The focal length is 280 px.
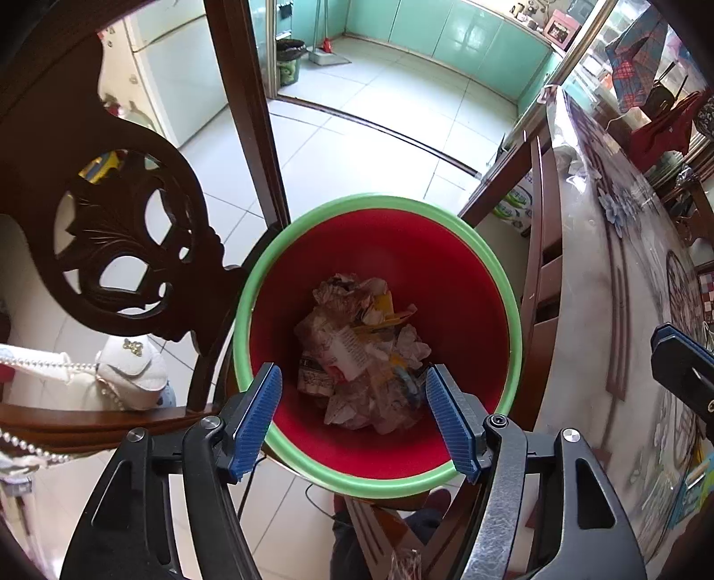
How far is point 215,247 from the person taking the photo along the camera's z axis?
10.80 inches

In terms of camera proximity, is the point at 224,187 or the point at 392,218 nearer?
the point at 392,218

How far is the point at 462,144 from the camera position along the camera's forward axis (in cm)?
125.5

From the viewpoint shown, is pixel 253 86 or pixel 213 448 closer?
pixel 213 448

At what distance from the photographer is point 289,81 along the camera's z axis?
4.040 feet

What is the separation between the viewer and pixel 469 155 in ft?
4.05

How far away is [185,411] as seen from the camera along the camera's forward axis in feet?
0.97

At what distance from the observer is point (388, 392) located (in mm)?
327

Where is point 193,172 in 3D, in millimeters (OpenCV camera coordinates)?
(-144, -109, 201)

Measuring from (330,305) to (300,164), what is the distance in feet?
3.07

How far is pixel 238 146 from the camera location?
1.06m

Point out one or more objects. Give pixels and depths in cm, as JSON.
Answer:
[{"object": "white bag", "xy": [129, 374], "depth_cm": 20.1}, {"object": "carved dark wooden chair", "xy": [134, 250], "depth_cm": 16.6}]

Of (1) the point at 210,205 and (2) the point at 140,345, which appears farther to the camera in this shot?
(1) the point at 210,205

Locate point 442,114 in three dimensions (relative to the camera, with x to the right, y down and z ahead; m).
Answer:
(0.541, -1.074, 1.331)

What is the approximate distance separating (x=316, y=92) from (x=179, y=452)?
169.1 centimetres

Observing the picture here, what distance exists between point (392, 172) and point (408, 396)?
102.2 centimetres

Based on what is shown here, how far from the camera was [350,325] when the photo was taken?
1.106ft

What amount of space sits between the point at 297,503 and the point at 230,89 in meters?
0.99
